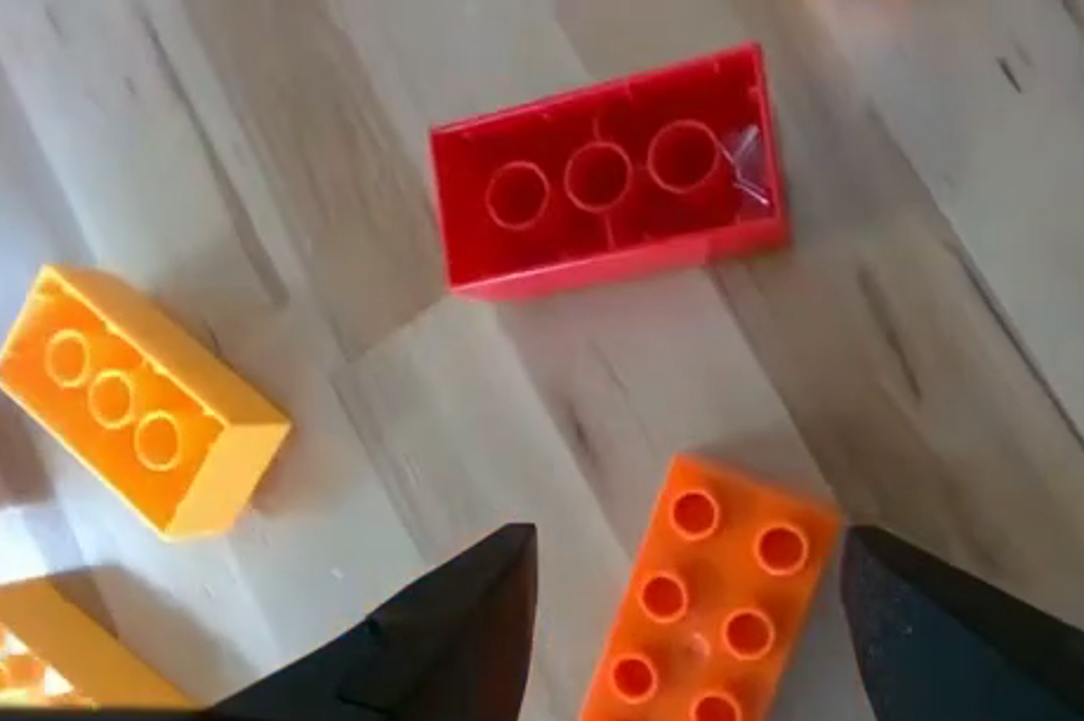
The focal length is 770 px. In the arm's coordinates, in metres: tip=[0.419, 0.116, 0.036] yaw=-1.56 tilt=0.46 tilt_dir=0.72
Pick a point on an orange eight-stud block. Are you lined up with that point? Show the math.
Orange eight-stud block: pixel (698, 637)
Going straight down, the gripper lands at: (736, 539)
Offset right in the picture ≈ -0.006 m
Offset up in the picture ≈ -0.017 m
Picture right, in the arm's axes = (cos(yaw), sin(yaw)) = (cos(-1.56), sin(-1.56)) = (0.011, -1.000)
Picture up, in the arm's axes = (-sin(yaw), cos(yaw)) = (1.000, 0.011)
Move = offset right * picture right + offset up * picture up = -0.006 * (0.011, -1.000) + (-0.017) * (1.000, 0.011) = (-0.017, 0.006) m
New position = tip + move = (0.419, 0.116) + (-0.017, 0.006) = (0.402, 0.122) m
Length of the move = sqrt((-0.017)^2 + 0.006^2) = 0.018 m
Lined up (within 0.02 m)? 0.018 < 0.02, so yes
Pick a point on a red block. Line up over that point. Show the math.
Red block: pixel (609, 173)
Going straight down, the gripper lands at: (736, 539)
Offset right in the picture ≈ -0.022 m
Offset up in the picture ≈ 0.066 m
Picture right, in the arm's axes = (cos(yaw), sin(yaw)) = (cos(-1.56), sin(-1.56)) = (0.011, -1.000)
Picture up, in the arm's axes = (-sin(yaw), cos(yaw)) = (1.000, 0.011)
Move = offset right * picture right + offset up * picture up = -0.022 * (0.011, -1.000) + 0.066 * (1.000, 0.011) = (0.066, 0.023) m
New position = tip + move = (0.419, 0.116) + (0.066, 0.023) = (0.485, 0.139) m
Length of the move = sqrt(0.066^2 + 0.023^2) = 0.070 m
Lined up to begin with (within 0.02 m)? 0.070 >= 0.02, so no
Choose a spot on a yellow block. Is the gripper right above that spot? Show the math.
Yellow block: pixel (135, 394)
Going straight down, the gripper lands at: (736, 539)
Offset right in the picture ≈ -0.133 m
Offset up in the picture ≈ 0.027 m
Picture right, in the arm's axes = (cos(yaw), sin(yaw)) = (cos(-1.56), sin(-1.56)) = (0.011, -1.000)
Picture up, in the arm's axes = (-sin(yaw), cos(yaw)) = (1.000, 0.011)
Move = offset right * picture right + offset up * picture up = -0.133 * (0.011, -1.000) + 0.027 * (1.000, 0.011) = (0.026, 0.133) m
New position = tip + move = (0.419, 0.116) + (0.026, 0.133) = (0.445, 0.249) m
Length of the move = sqrt(0.026^2 + 0.133^2) = 0.136 m
Lined up (within 0.02 m)? 0.136 >= 0.02, so no
